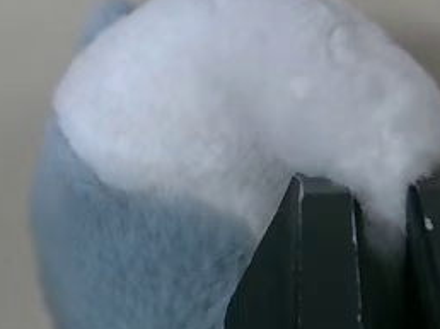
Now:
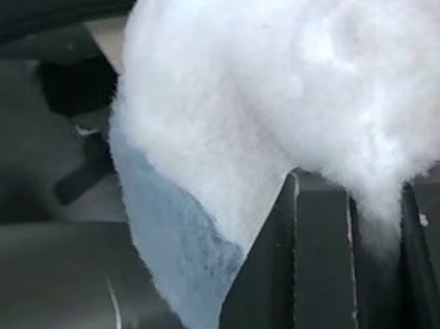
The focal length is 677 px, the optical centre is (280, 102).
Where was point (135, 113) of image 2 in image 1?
moved
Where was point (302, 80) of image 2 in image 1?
moved
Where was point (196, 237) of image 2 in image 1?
moved
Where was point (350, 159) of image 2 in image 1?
moved
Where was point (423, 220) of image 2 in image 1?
on the gripper
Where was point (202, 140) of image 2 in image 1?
moved
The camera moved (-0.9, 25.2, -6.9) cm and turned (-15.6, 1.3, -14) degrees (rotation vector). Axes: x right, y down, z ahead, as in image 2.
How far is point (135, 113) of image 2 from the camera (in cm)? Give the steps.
In image 1: it moved, so can't triangulate
Depth by eye ≈ 10.6 cm
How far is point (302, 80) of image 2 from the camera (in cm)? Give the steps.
In image 1: it moved, so can't triangulate
Depth by eye ≈ 8.8 cm
